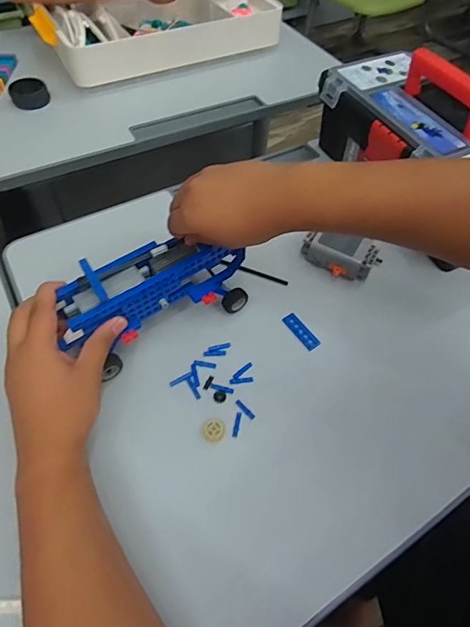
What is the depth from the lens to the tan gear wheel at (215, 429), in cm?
41.6
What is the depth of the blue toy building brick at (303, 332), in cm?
49.3
